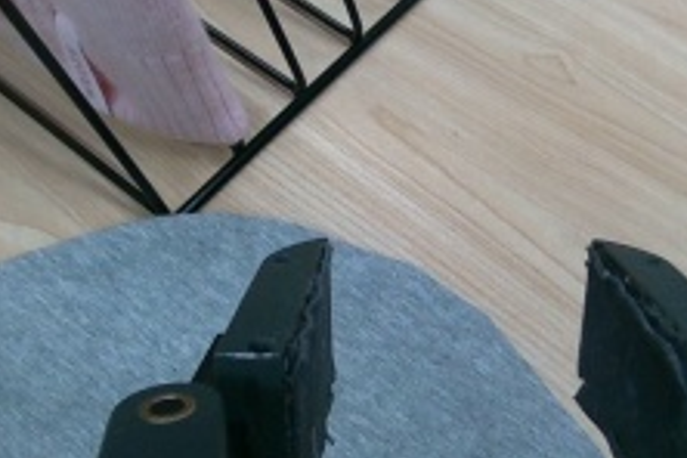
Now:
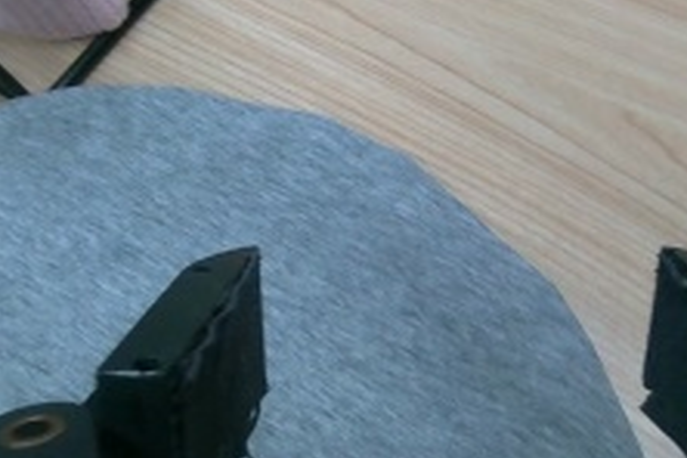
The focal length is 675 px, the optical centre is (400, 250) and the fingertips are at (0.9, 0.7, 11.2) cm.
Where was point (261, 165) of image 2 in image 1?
[362, 304]
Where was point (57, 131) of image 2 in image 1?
[191, 250]
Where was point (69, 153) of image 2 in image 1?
[199, 271]
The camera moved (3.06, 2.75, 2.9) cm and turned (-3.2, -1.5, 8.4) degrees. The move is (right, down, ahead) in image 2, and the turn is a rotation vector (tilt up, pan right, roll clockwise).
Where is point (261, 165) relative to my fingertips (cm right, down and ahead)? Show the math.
Match in image 1: (362, 304)
Lens distortion: small
Corrected for the turn = (362, 304) rotated by (3.2, 1.5, -8.4) degrees = (385, 270)
Disparity in x = 385 - 261 = 124 px
Pixels from centre = 385 - 400 = -15 px
Depth = (focal length * move right - pixels from centre * move ahead) / disparity = (675 * 3.06 - (-15) * 2.9) / 124 = (2065.5 - (-43.5)) / 124 = 2109 / 124 = 17.0 cm
Right of the camera = (x - centre x) * depth / focal length = (261 - 400) * 17.0 / 675 = -3.5 cm
Down from the camera = (y - centre y) * depth / focal length = (165 - 250) * 17.0 / 675 = -2.1 cm
Offset = (right, down, depth) - fingertips = (-3.5, -2.1, 17.0) - (0.9, 0.7, 11.2) = (-4.4, -2.8, 5.8) cm
Between the fingers? no
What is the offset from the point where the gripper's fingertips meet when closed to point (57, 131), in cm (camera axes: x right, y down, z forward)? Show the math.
Match in image 1: (191, 250)
Lens distortion: small
Corrected for the turn = (191, 250) rotated by (3.2, 1.5, -8.4) degrees = (210, 242)
Disparity in x = 210 - 57 = 153 px
Pixels from centre = 210 - 400 = -190 px
Depth = (focal length * move right - pixels from centre * move ahead) / disparity = (675 * 3.06 - (-190) * 2.9) / 153 = (2065.5 - (-551)) / 153 = 2616.5 / 153 = 17.1 cm
Right of the camera = (x - centre x) * depth / focal length = (57 - 400) * 17.1 / 675 = -8.7 cm
Down from the camera = (y - centre y) * depth / focal length = (131 - 250) * 17.1 / 675 = -3.0 cm
Offset = (right, down, depth) - fingertips = (-8.7, -3.0, 17.1) - (0.9, 0.7, 11.2) = (-9.6, -3.7, 5.9) cm
Between the fingers? no
